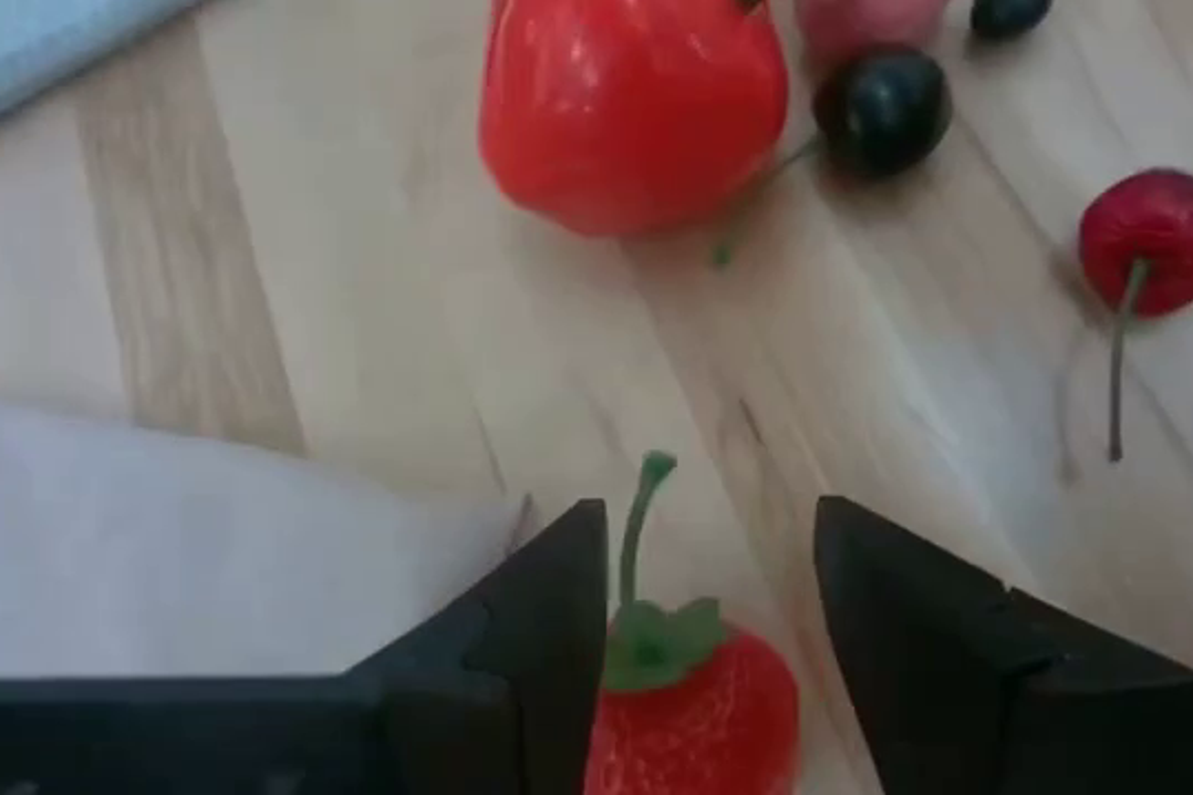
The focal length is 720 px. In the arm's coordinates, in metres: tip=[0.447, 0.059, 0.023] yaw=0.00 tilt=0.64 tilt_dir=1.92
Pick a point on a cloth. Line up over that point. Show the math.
Cloth: pixel (178, 581)
Spot straight below the gripper: (740, 533)
Error right in the picture: about -0.121 m
Error up in the picture: about -0.010 m
Picture right, in the arm's axes = (cos(yaw), sin(yaw)) = (cos(0.00), sin(0.00)) = (1.000, 0.000)
Picture up, in the arm's axes = (-sin(yaw), cos(yaw)) = (0.000, 1.000)
Move = error right * picture right + error up * picture up = -0.121 * (1.000, 0.000) + (-0.010) * (0.000, 1.000) = (-0.121, -0.010) m
Goal = tip + move = (0.447, 0.059) + (-0.121, -0.010) = (0.326, 0.049) m
Distance to move = sqrt((-0.121)^2 + (-0.010)^2) = 0.121 m
Already lined up (within 0.02 m)? 0.121 >= 0.02, so no
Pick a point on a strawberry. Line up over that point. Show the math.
Strawberry: pixel (687, 703)
Spot straight below the gripper: (740, 533)
Error right in the picture: about -0.004 m
Error up in the picture: about -0.026 m
Picture right, in the arm's axes = (cos(yaw), sin(yaw)) = (cos(0.00), sin(0.00)) = (1.000, 0.000)
Picture up, in the arm's axes = (-sin(yaw), cos(yaw)) = (0.000, 1.000)
Move = error right * picture right + error up * picture up = -0.004 * (1.000, 0.000) + (-0.026) * (0.000, 1.000) = (-0.004, -0.026) m
Goal = tip + move = (0.447, 0.059) + (-0.004, -0.026) = (0.443, 0.033) m
Distance to move = sqrt((-0.004)^2 + (-0.026)^2) = 0.026 m
Already lined up (within 0.02 m)? 0.026 >= 0.02, so no
